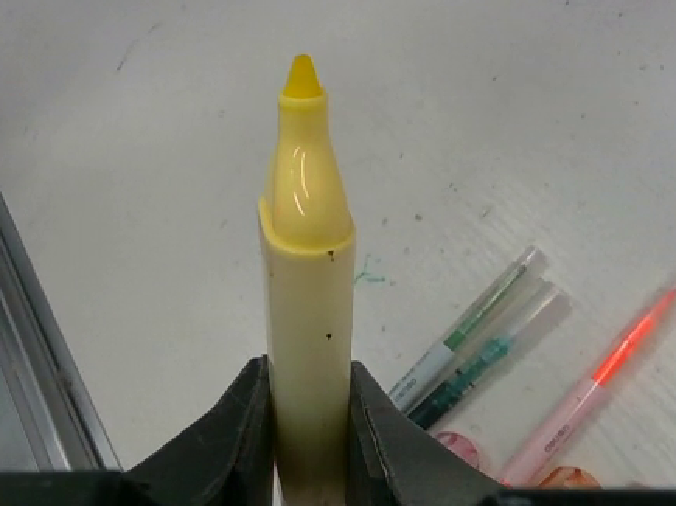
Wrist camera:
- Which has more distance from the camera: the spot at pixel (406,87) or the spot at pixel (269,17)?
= spot at pixel (269,17)
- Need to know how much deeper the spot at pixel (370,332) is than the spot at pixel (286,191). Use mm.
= 179
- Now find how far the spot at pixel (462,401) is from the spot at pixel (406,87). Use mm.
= 152
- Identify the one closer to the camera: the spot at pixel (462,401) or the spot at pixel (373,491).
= spot at pixel (373,491)
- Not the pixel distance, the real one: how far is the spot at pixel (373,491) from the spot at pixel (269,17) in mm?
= 327
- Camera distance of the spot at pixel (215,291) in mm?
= 303
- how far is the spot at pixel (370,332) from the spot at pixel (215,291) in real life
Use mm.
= 86
